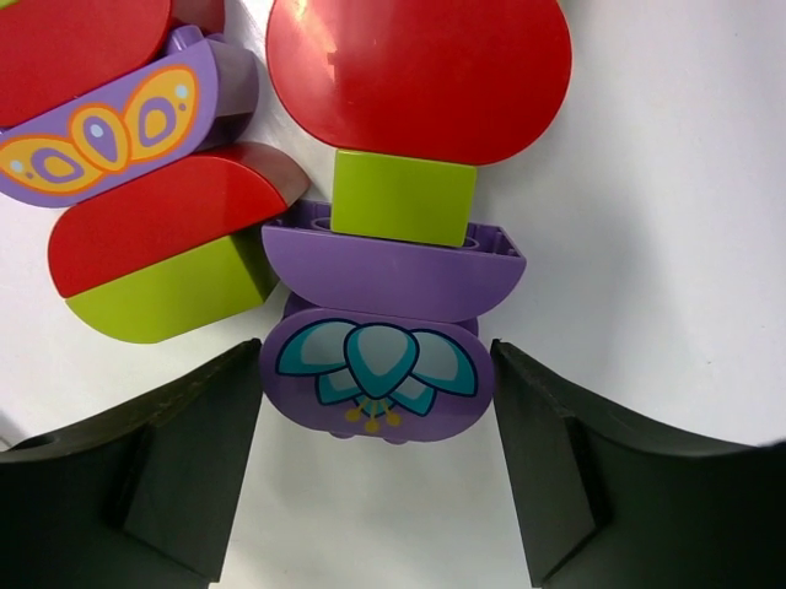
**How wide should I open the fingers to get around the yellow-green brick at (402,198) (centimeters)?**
approx. 1.8 centimeters

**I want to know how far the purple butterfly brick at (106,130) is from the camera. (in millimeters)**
approx. 102 millimeters

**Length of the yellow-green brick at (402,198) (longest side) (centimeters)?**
approx. 3.1 centimeters

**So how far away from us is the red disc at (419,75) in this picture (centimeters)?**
approx. 9.7 centimeters

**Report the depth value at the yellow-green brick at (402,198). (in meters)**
approx. 0.107 meters

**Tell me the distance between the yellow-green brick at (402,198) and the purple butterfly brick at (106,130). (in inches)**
approx. 2.6 inches

